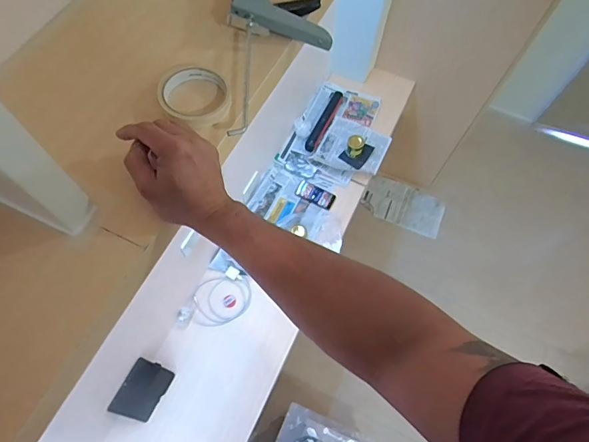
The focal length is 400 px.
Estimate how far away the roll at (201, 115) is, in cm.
51.2
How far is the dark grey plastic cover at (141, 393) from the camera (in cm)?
132.6
